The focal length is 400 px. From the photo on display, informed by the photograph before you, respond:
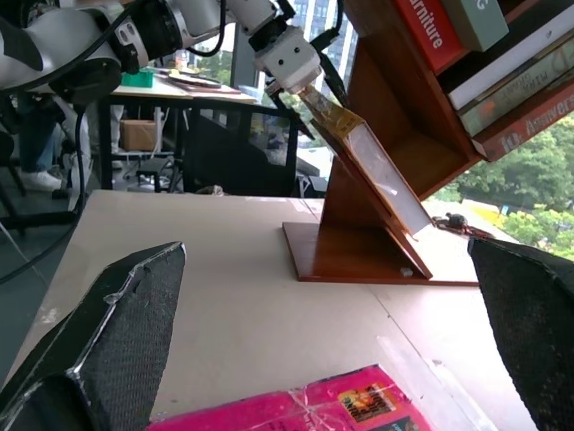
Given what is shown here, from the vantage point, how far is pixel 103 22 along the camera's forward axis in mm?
378

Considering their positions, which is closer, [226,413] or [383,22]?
[226,413]

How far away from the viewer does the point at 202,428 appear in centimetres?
26.4

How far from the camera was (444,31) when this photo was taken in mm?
413

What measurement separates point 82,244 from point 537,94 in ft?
1.93

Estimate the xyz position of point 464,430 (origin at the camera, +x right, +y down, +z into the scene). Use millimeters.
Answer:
(136, 165, 298)

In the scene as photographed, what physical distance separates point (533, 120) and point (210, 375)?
43.3 cm

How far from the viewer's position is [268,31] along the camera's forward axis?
0.42 m

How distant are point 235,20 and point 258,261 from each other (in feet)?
0.97

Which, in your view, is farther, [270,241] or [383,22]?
[270,241]

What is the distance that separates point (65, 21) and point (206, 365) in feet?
1.10

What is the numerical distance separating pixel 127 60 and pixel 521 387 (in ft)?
1.37

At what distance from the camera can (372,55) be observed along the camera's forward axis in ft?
1.81

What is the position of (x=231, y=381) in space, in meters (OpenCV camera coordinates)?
(-0.047, 0.141, 0.335)

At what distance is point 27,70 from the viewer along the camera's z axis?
1.059 ft

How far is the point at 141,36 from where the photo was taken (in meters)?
0.39

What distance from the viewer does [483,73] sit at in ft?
1.42

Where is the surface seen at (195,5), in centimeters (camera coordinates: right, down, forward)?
(-9.2, -21.3, 39.1)

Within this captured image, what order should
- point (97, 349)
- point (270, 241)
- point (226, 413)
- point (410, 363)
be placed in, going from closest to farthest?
point (97, 349), point (226, 413), point (410, 363), point (270, 241)

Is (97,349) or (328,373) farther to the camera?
(328,373)

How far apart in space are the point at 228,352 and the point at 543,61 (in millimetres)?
457

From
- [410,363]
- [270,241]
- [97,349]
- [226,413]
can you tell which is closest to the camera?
[97,349]

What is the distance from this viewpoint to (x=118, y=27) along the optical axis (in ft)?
1.22
